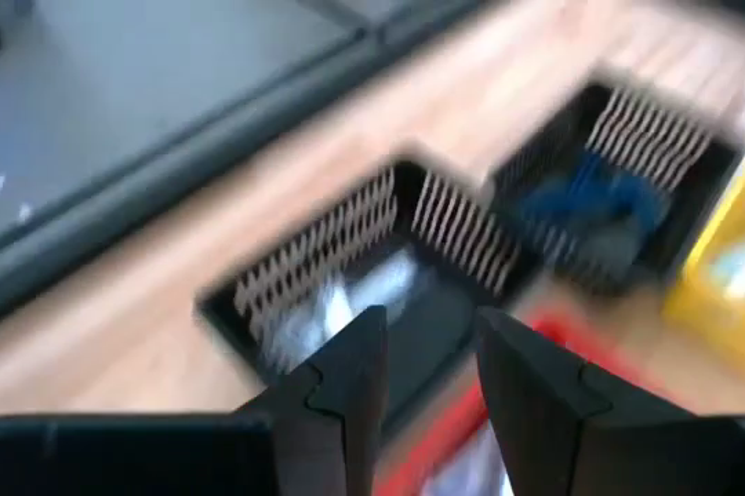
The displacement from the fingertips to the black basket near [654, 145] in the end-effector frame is 0.183 m right, 0.018 m up and 0.241 m forward.
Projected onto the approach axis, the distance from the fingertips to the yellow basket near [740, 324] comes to 0.114 m.
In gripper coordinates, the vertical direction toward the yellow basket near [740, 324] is down.
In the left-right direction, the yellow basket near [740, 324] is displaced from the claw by 0.176 m right.
